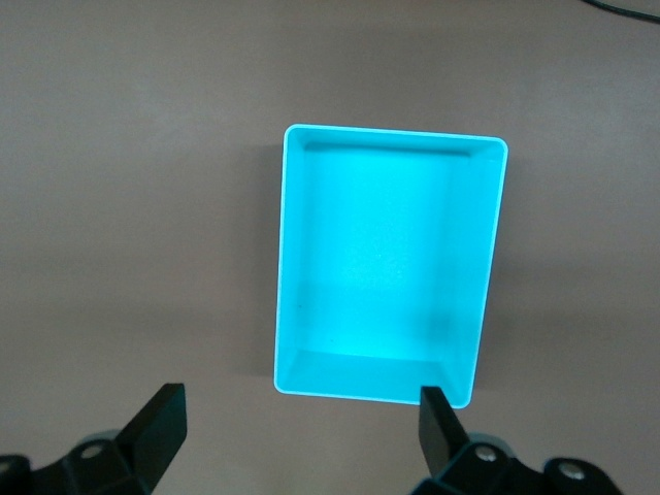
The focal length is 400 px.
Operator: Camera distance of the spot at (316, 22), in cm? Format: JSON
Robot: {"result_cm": 50.5}
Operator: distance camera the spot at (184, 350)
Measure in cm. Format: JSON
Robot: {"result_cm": 59.8}
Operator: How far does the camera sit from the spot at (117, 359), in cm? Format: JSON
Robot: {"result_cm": 60.7}
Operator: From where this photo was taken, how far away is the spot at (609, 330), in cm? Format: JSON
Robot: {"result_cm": 55.6}
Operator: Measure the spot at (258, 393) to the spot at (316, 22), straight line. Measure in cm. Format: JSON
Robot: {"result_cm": 52.6}
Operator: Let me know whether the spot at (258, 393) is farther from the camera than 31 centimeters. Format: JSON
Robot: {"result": true}
